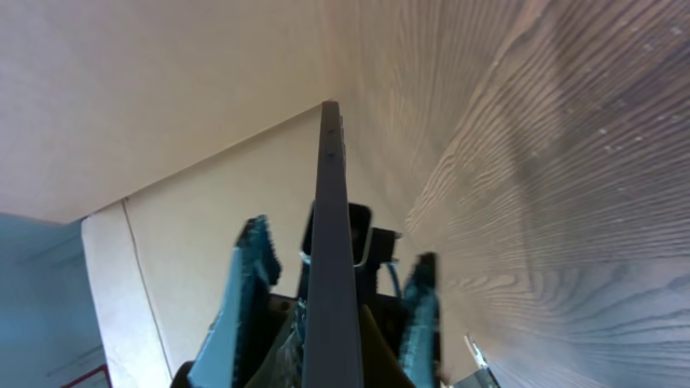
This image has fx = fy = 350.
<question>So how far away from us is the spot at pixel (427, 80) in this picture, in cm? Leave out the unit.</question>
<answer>37.0</answer>
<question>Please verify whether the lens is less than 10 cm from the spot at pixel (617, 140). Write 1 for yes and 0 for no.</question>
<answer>0</answer>
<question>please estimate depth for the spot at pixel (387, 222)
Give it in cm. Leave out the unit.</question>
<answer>92.5</answer>
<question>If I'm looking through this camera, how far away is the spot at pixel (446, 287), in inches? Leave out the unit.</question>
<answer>30.6</answer>
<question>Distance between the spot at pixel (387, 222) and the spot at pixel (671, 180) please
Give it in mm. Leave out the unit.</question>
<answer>755</answer>
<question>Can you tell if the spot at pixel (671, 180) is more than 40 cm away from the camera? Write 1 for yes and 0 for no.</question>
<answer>0</answer>
